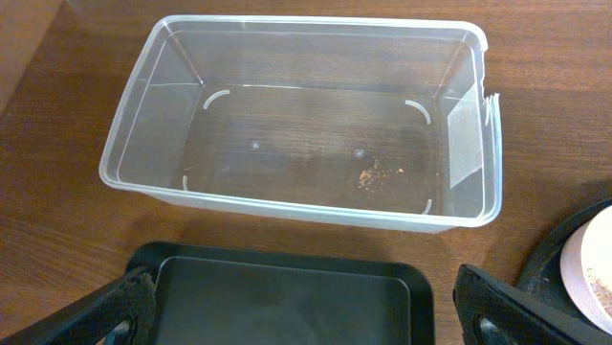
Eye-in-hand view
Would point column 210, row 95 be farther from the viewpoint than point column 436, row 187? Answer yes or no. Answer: Yes.
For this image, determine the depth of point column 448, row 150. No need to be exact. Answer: 13 inches.
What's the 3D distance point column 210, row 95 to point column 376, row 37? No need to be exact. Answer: 8 inches.
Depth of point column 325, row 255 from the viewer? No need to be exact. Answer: 12 inches.
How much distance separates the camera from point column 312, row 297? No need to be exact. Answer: 12 inches.
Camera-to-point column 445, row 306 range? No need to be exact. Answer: 11 inches.
